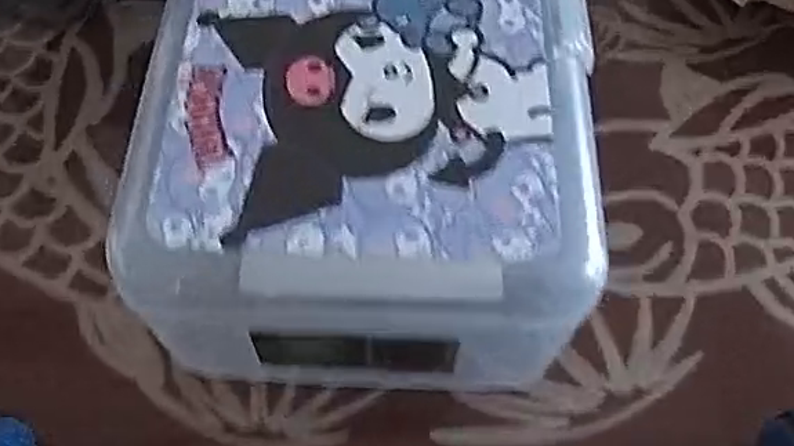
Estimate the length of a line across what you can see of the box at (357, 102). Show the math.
Actual size ≈ 5.4 cm
Edge pixels: (142, 93), (590, 112)
Size in pixels = √((590 − 142)² + (112 − 93)²) = 448 px
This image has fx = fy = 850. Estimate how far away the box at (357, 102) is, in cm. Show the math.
Depth = focal length × actual size / size in pixels = 850 × 5.4 / 448 = 10.2 cm
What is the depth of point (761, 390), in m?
0.114
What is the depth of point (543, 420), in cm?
11.2
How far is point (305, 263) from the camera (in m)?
0.089
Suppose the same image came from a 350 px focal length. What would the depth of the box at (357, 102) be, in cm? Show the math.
Depth = focal length × actual size / size in pixels = 350 × 5.4 / 448 = 4.2 cm
